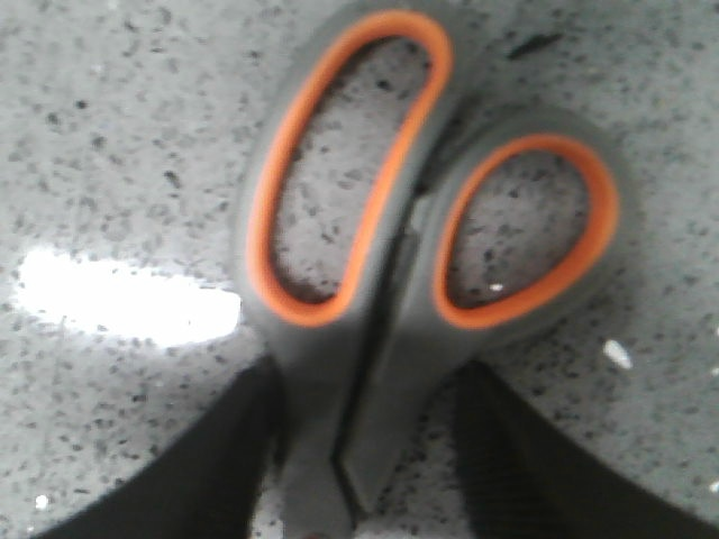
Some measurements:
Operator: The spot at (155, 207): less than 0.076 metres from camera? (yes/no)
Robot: No
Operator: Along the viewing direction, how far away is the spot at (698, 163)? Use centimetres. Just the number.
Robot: 12.3
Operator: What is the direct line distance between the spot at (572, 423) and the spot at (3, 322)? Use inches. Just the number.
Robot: 5.2
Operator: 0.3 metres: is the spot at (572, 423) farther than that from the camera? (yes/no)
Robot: No
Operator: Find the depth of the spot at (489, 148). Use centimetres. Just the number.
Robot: 11.4
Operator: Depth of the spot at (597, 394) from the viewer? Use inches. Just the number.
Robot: 5.0
